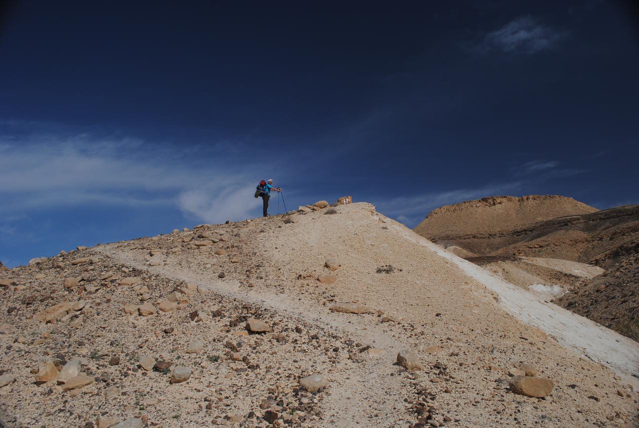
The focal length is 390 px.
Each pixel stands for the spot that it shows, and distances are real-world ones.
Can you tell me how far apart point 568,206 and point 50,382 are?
77.2 metres

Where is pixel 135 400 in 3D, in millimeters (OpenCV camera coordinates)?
(-2875, 2910, 6039)

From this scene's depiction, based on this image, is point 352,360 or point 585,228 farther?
point 585,228

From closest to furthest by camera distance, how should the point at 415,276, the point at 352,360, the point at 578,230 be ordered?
the point at 352,360, the point at 415,276, the point at 578,230

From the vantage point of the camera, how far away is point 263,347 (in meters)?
7.52

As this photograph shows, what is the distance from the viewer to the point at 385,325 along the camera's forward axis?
27.6 feet

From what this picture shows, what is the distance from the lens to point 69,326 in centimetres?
862

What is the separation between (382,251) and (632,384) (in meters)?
6.61

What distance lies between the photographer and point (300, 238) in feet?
42.1

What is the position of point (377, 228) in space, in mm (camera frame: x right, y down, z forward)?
(2042, 530, 13688)

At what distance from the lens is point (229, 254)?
478 inches

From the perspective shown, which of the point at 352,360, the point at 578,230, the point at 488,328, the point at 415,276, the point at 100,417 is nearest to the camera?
the point at 100,417

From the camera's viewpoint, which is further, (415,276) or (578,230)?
(578,230)

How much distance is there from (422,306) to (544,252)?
3908 centimetres

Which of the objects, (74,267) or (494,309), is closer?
(494,309)

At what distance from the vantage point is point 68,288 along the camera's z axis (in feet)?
33.7

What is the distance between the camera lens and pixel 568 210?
65625mm

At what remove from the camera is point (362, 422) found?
17.9 feet

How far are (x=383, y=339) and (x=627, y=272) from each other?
1551cm

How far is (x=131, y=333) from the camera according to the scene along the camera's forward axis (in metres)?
8.19

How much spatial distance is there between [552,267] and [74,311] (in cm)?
2578

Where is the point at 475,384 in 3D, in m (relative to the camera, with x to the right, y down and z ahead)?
(2.56, 2.80, 6.35)

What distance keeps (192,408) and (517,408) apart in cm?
484
